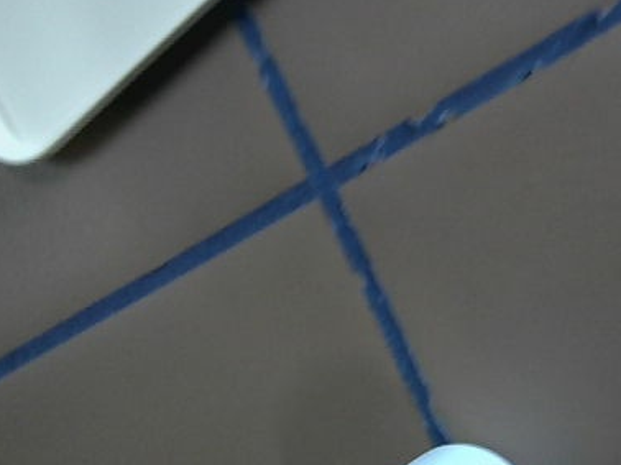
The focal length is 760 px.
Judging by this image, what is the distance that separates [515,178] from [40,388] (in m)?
0.268

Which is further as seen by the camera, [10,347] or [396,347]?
[10,347]

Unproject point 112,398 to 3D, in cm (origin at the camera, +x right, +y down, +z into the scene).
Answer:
(-9.6, 8.1, 38.7)

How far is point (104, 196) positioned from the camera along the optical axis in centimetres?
37.7

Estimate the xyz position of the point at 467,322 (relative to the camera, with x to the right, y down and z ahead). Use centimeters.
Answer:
(6.3, 3.6, 30.2)

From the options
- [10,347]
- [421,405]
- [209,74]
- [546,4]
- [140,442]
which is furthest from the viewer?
[10,347]

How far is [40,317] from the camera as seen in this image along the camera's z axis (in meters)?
0.403

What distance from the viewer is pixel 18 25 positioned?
0.390 meters

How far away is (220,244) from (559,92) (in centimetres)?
16.3

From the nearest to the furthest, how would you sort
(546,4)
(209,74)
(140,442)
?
(546,4)
(209,74)
(140,442)

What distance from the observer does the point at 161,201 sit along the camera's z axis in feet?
1.189

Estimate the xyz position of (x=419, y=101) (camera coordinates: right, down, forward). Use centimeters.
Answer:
(4.4, -5.3, 30.2)

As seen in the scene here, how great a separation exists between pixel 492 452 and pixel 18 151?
0.264 metres

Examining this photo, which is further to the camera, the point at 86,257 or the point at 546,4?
the point at 86,257

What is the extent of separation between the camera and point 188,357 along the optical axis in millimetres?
365

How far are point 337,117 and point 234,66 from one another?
5.5cm

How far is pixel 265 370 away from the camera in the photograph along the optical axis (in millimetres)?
346

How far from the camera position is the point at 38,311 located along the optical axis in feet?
1.324

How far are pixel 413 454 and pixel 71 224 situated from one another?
20.0cm

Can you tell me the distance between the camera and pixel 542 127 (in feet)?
0.923

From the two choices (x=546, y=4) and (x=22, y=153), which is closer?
(x=546, y=4)

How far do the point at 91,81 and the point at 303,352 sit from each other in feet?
0.539

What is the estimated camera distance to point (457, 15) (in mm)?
292
